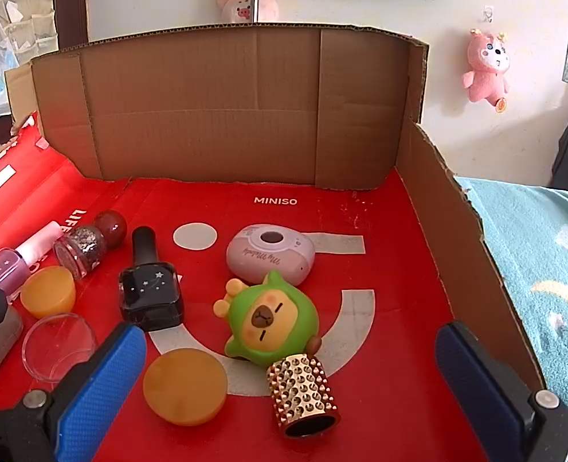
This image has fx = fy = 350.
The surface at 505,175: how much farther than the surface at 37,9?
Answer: Approximately 378mm.
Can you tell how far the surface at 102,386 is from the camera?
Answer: Approximately 78mm.
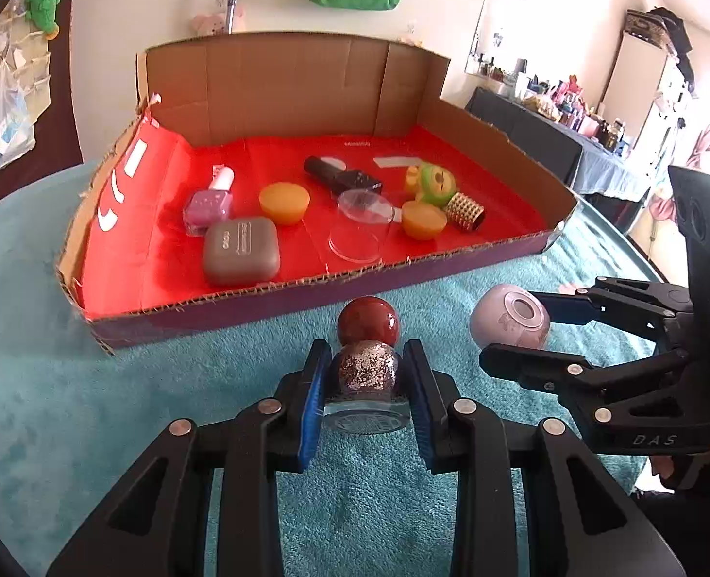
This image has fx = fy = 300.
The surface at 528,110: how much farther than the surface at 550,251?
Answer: Approximately 672mm.
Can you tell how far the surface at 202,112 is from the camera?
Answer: Approximately 259mm.
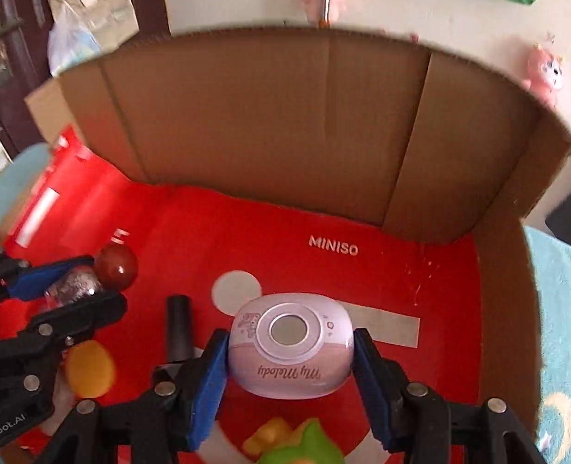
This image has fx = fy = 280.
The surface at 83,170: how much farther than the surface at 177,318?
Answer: Approximately 69mm.
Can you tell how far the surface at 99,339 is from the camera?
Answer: Approximately 154mm.
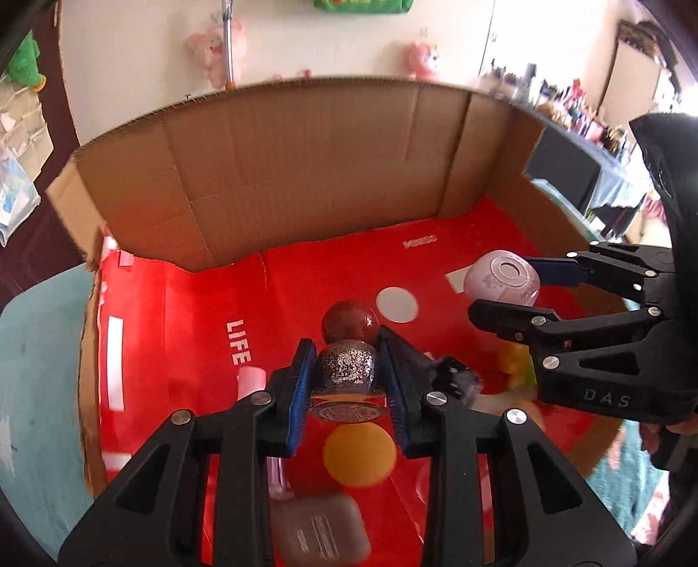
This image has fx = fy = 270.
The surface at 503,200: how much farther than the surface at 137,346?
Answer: Approximately 111mm.
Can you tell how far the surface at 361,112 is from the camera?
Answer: Approximately 150mm.
